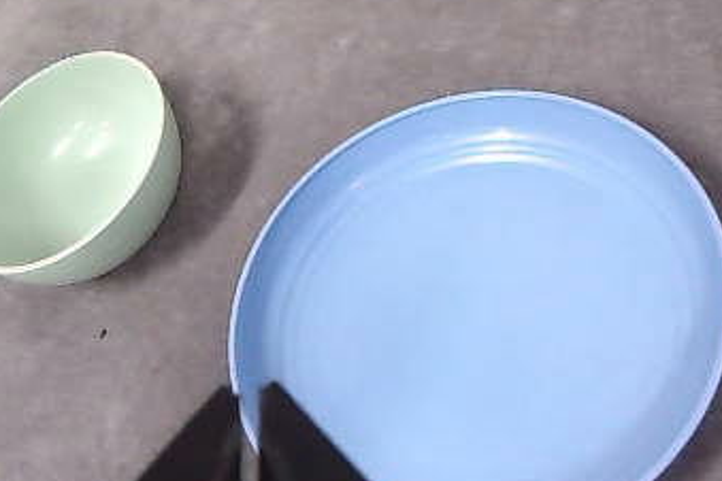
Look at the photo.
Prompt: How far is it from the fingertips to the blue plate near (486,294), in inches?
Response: 11.5 inches

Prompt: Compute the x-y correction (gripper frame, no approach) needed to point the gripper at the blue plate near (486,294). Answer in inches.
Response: 3.9 inches right; 4.5 inches down

